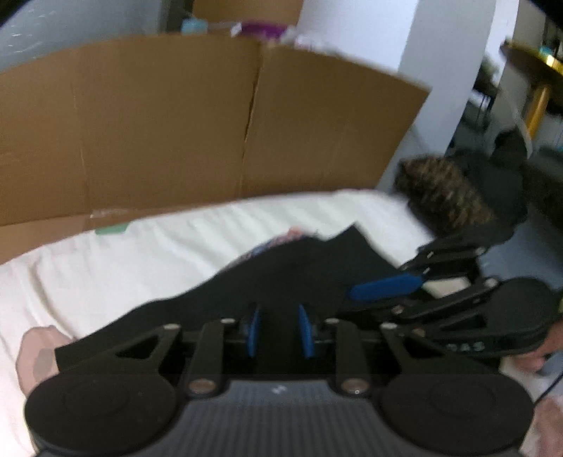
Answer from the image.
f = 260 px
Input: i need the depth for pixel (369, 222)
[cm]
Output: 33.2
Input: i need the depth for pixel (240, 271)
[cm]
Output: 16.9
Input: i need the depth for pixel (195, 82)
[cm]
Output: 23.8
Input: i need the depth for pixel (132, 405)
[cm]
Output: 4.4
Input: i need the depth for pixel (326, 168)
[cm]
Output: 35.5
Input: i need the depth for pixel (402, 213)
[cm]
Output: 35.3
